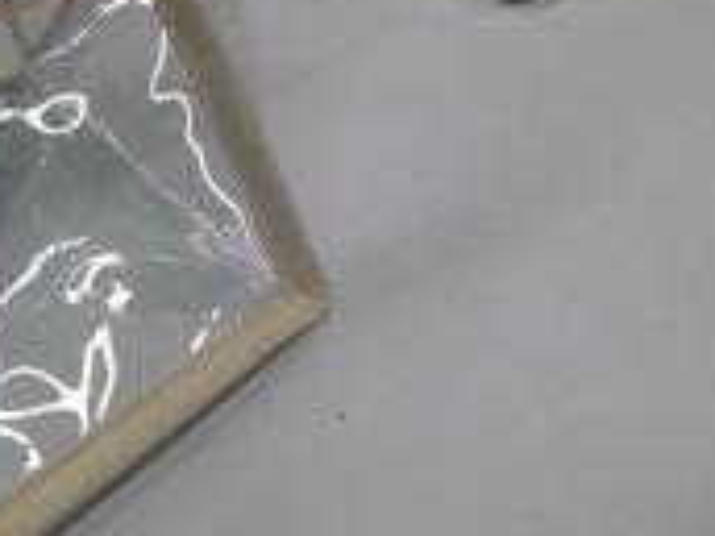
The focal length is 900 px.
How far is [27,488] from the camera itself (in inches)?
6.76

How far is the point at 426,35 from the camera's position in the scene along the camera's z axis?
0.348m

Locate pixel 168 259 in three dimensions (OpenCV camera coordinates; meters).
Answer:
(-0.050, -0.002, 0.240)

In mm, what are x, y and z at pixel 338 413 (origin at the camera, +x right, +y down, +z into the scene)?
(-4, 30, 187)

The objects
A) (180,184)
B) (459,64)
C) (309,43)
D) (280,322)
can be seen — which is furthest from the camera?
(309,43)

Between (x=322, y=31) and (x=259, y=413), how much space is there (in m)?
0.216

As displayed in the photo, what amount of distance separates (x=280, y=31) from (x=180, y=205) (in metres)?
0.136

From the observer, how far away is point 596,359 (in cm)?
19.0

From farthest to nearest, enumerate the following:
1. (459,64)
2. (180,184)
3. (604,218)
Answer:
(459,64) → (180,184) → (604,218)

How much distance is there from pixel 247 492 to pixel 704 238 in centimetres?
12.5

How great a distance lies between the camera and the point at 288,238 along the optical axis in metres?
0.212

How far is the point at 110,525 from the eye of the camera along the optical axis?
0.559 feet

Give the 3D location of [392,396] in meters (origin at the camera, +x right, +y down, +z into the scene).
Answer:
(0.007, 0.026, 0.189)

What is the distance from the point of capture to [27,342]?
21.8 centimetres

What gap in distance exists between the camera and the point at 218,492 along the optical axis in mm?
174

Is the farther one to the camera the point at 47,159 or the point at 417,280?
the point at 47,159

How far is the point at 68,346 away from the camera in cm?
21.4

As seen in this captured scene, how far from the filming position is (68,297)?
0.233 meters

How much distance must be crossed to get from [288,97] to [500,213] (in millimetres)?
108

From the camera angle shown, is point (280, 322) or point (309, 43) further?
point (309, 43)

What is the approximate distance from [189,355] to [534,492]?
8.1 centimetres

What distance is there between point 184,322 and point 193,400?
0.028m

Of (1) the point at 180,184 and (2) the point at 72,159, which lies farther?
(2) the point at 72,159
